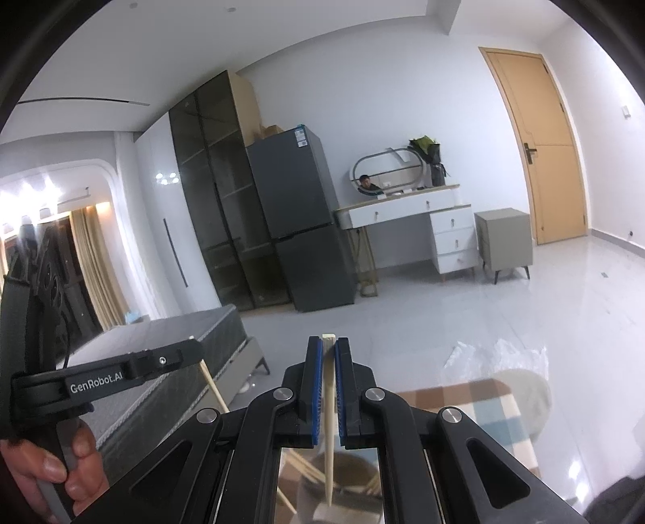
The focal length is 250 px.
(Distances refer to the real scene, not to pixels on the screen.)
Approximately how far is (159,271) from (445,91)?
3411mm

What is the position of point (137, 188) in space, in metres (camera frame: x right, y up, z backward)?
(-2.140, 1.018, -2.020)

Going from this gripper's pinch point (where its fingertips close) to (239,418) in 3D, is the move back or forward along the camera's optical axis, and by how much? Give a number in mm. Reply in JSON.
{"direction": "back", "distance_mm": 60}

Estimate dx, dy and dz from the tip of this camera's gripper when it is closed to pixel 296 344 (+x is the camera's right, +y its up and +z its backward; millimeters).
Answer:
(-213, -378, -1440)

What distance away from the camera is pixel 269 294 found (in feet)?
7.072

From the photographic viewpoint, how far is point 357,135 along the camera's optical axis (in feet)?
6.261

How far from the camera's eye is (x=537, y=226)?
178.5 cm

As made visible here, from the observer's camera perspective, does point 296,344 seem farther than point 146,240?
No

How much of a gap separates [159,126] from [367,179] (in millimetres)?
2246

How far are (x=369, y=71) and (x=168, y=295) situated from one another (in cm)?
308.9

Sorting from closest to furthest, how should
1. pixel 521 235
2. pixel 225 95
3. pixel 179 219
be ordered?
pixel 521 235 → pixel 225 95 → pixel 179 219

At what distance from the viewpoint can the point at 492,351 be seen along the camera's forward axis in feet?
2.909

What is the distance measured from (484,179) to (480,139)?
0.376 meters

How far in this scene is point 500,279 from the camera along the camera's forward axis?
1540 mm

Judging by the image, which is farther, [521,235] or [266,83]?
[266,83]

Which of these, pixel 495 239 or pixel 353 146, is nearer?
pixel 495 239

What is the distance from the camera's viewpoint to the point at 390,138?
185.8 centimetres

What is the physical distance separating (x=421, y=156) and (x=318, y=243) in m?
1.135

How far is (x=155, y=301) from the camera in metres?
2.207

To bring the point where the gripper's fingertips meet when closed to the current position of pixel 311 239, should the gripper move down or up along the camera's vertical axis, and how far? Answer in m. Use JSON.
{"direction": "up", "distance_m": 0.329}

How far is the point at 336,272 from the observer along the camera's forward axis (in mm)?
1854

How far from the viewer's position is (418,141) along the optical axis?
1.669 metres

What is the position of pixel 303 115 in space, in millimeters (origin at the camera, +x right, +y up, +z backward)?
(-235, 1519, -1930)

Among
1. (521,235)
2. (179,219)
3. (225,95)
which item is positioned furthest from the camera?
(179,219)

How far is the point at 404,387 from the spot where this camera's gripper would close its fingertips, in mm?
989

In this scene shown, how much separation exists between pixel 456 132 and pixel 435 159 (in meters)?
0.407

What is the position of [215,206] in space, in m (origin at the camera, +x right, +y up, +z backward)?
(-0.998, 0.645, -1.956)
